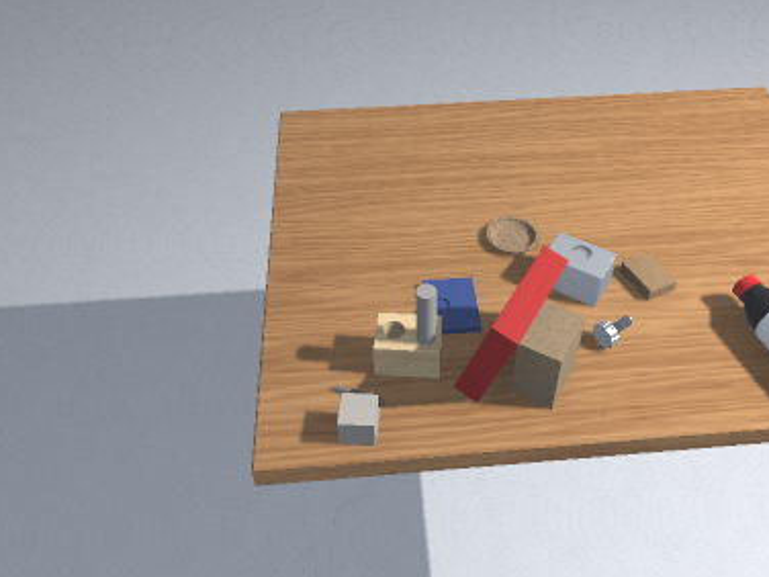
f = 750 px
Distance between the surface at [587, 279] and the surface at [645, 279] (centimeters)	7.8
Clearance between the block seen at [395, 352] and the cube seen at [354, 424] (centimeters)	4.8
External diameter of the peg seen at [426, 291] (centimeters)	2.0
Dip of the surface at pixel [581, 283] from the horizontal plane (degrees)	89
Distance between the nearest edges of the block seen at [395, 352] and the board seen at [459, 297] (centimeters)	0.9
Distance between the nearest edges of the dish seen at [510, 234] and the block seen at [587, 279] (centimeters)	2.7
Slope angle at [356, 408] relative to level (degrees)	0
